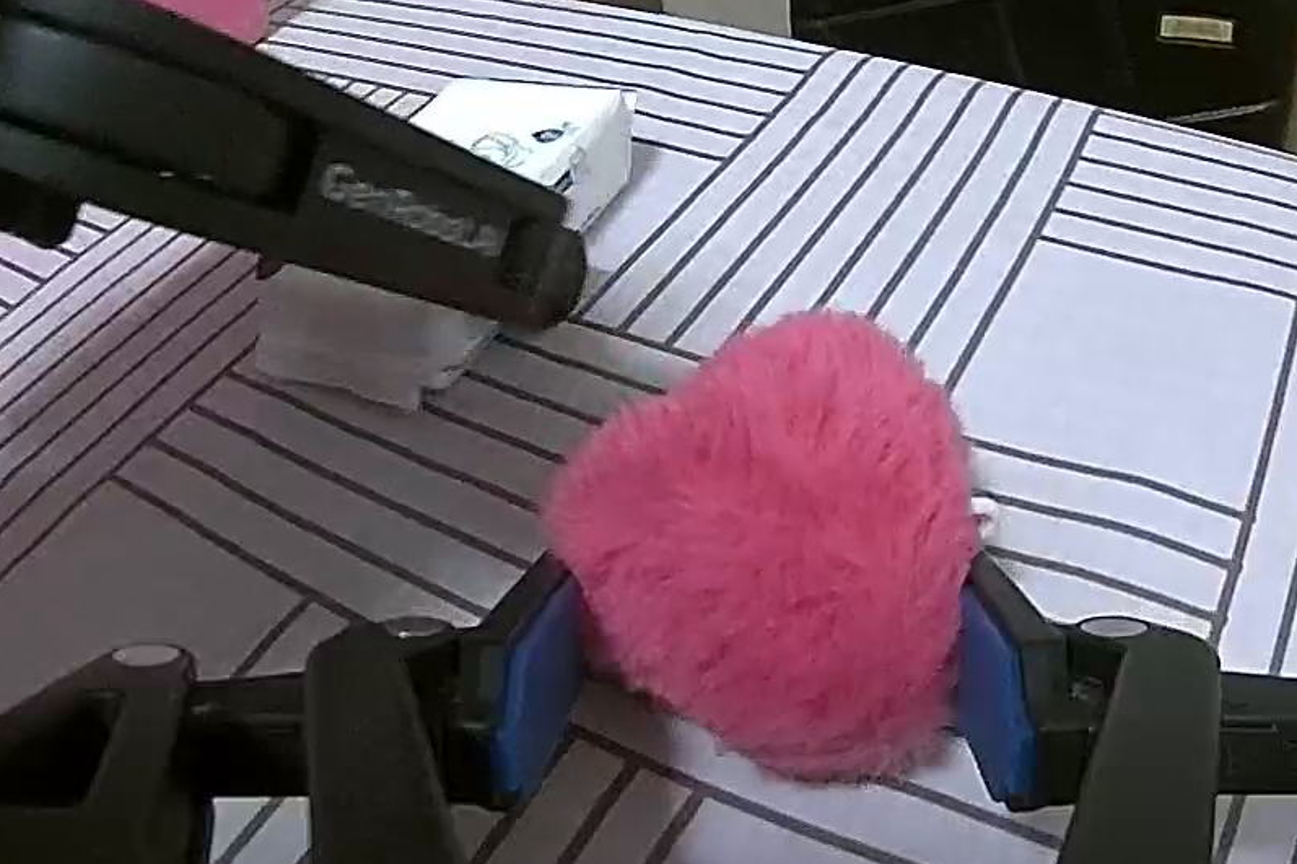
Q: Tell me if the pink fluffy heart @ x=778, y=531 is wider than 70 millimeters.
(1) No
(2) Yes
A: (1) No
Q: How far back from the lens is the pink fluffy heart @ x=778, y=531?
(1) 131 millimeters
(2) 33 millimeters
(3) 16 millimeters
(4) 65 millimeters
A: (1) 131 millimeters
